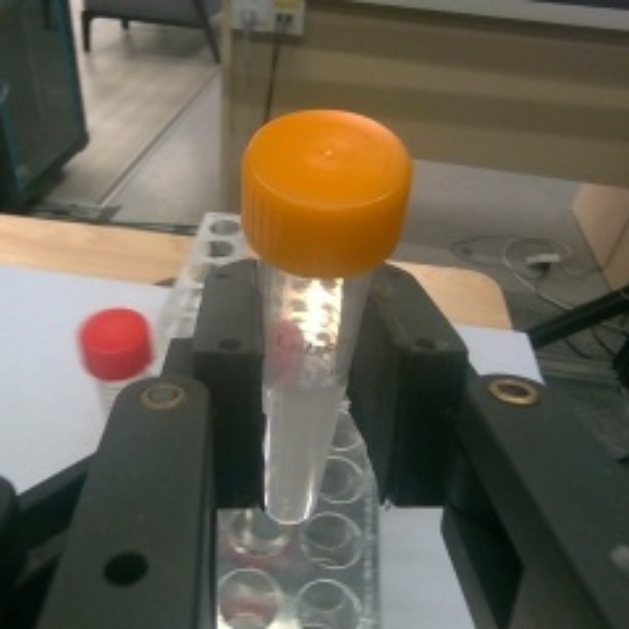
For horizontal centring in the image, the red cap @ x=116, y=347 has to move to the right.
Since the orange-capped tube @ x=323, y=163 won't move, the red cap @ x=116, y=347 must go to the right in the image to meet it.
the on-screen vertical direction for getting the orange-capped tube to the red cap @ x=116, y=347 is down
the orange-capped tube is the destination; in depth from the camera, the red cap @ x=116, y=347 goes closer
